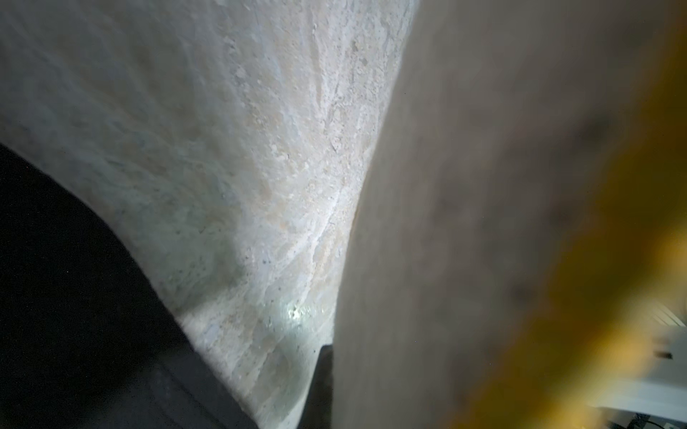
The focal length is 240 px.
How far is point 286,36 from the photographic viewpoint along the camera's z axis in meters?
0.124

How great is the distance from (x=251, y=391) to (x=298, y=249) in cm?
8.2

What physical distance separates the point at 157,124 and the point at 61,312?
65 millimetres

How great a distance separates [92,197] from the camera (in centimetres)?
8.0

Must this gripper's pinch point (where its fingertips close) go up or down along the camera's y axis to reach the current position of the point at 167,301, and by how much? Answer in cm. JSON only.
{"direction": "up", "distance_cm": 1.8}

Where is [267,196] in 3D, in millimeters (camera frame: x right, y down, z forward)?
(-39, -11, 130)

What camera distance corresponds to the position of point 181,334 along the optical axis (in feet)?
0.339

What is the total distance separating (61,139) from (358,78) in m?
0.157

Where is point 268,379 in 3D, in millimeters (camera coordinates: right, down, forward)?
(-44, 94, 150)

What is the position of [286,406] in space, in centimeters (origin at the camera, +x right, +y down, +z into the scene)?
(-3.6, 12.2, 16.6)

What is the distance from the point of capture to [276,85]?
125mm

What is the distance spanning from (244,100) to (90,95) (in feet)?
0.174

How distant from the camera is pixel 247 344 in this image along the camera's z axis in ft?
0.441

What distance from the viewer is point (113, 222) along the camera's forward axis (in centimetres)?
8.4

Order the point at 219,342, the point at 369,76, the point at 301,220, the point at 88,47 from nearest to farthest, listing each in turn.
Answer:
the point at 88,47 → the point at 219,342 → the point at 301,220 → the point at 369,76

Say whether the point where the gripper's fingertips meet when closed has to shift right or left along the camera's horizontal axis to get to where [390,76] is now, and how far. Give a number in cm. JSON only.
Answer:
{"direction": "right", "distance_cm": 4.3}

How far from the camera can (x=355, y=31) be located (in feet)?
0.533

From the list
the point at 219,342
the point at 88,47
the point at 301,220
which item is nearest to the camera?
the point at 88,47

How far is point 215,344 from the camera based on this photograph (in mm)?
120

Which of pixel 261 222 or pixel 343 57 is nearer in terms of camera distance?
pixel 261 222

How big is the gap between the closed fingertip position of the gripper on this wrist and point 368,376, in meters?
0.039

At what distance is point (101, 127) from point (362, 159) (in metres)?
0.148

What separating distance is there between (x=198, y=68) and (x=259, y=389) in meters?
0.162

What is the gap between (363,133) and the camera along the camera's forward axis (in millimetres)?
187

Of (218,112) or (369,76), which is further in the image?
(369,76)

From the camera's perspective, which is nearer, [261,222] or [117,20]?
[117,20]

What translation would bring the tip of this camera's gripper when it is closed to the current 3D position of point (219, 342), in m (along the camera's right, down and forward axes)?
(-0.061, 0.008, 0.026)
